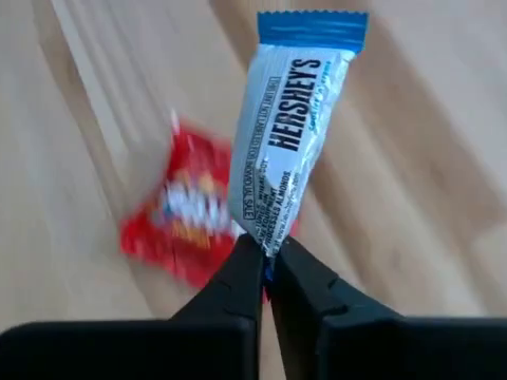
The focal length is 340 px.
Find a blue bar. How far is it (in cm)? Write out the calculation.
Pixel: (292, 126)
Edges: (237, 125), (323, 141)
Size in the image = sqrt((323 - 237)**2 + (141 - 125)**2) = 87 px
Physical size ~ 2.6 cm
Distance = focal length * physical size / size in the image = 340 * 2.6 / 87 = 10.2 cm
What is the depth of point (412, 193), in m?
0.175
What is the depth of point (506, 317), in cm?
15.9
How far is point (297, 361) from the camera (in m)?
0.073
